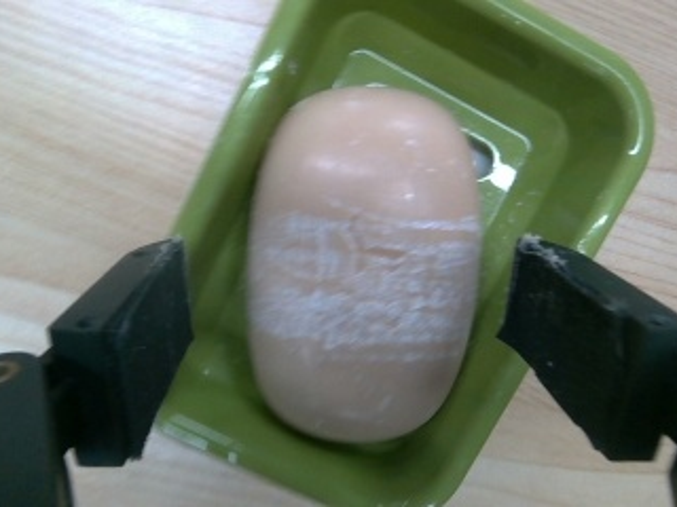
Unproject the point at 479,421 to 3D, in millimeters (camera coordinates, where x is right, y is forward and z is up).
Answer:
(35, 116, -42)

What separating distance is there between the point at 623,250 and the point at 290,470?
12.3cm

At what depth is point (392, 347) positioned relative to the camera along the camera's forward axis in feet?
0.360

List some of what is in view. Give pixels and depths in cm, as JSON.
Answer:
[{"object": "green dish", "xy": [604, 127], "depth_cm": 11.8}]

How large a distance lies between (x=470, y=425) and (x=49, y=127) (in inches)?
5.76

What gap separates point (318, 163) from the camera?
99 mm

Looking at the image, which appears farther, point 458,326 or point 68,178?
point 68,178

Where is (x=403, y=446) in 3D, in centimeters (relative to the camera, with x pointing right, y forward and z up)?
(1.8, 12.8, -5.4)

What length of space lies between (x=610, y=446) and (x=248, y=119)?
0.293 feet

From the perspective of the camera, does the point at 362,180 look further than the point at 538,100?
No

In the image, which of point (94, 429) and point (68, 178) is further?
point (68, 178)

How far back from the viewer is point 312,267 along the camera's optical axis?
0.103 meters

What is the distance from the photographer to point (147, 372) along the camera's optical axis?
0.241ft

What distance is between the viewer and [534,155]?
0.135m

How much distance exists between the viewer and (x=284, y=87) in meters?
0.109

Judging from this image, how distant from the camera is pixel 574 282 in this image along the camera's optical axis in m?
0.073

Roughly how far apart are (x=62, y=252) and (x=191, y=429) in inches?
2.85

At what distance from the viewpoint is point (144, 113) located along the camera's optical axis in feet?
0.443
